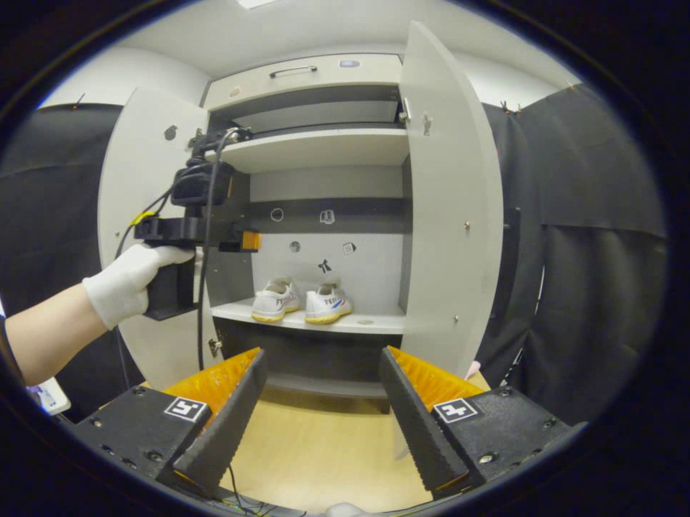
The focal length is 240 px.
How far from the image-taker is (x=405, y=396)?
94 mm

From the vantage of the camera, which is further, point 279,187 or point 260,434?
point 279,187

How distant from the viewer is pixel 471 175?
165 millimetres

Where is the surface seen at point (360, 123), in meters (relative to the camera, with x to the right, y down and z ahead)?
(0.061, -0.489, 0.616)

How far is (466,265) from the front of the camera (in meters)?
0.192

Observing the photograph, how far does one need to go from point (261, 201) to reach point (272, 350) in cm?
54.1

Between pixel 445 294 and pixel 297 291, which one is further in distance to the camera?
pixel 297 291

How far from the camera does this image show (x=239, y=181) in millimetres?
618

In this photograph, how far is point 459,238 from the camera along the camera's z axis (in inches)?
8.12

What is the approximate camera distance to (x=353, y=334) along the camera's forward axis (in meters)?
0.730

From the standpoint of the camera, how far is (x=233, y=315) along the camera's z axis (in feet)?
1.559

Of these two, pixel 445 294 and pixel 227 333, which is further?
pixel 227 333

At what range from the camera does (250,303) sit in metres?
0.617

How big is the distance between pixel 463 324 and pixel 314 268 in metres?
0.567

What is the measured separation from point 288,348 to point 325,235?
41.8 centimetres

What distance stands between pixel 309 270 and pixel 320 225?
162mm

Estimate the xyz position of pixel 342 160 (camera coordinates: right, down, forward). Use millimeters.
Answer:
(-1, -305, 579)

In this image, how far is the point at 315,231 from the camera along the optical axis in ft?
2.263

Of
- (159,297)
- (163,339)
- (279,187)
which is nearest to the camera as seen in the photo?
(159,297)

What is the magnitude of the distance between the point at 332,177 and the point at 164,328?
2.051ft

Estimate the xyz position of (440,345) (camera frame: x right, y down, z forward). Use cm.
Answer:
(11.4, 11.3, 23.6)

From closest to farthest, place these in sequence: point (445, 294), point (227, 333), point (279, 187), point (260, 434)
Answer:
point (445, 294) < point (260, 434) < point (227, 333) < point (279, 187)

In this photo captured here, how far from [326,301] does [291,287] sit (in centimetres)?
12.1
